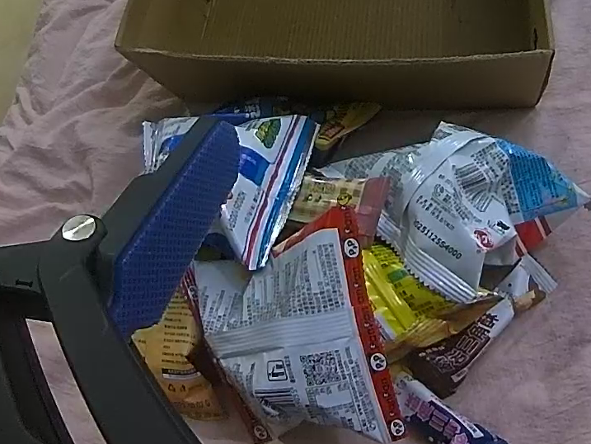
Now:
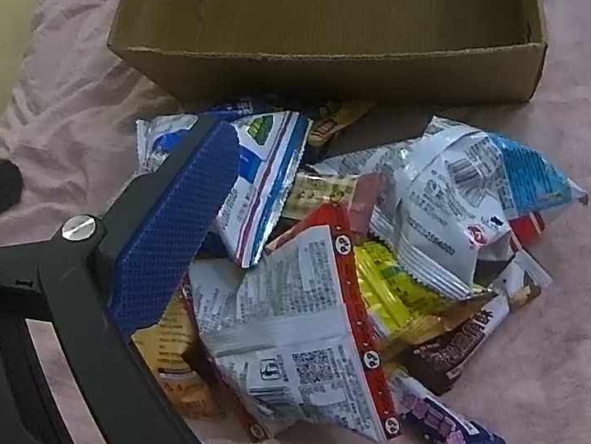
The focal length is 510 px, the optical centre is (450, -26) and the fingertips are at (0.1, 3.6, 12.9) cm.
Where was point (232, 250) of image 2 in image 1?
[240, 252]
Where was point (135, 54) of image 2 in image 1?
[142, 56]
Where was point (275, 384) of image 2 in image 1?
[281, 385]
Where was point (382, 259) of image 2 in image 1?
[389, 262]
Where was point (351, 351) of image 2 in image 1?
[358, 353]
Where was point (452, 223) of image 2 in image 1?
[458, 227]
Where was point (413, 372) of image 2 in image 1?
[417, 375]
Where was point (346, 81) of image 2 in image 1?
[353, 84]
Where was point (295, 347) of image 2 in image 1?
[302, 348]
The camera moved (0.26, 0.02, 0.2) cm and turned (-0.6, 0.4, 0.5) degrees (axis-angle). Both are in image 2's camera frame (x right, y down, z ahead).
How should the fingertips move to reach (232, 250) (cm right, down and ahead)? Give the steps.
Match in image 1: (240, 252)
Lens distortion: too large to triangulate
Depth ~ 18.3 cm
Right of the camera ~ -9.4 cm
Down from the camera ~ 12.0 cm
Offset = (right, down, depth) - fingertips = (-9.4, 12.0, 18.3) - (0.1, 3.6, 12.9) = (-9.5, 8.4, 5.4) cm
Between the fingers? no
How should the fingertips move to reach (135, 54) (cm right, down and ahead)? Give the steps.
Match in image 1: (142, 56)
Lens distortion: too large to triangulate
Depth ~ 28.0 cm
Right of the camera ~ -20.2 cm
Down from the camera ~ 5.2 cm
Offset = (right, down, depth) - fingertips = (-20.2, 5.2, 28.0) - (0.1, 3.6, 12.9) = (-20.3, 1.6, 15.1) cm
Between the fingers? no
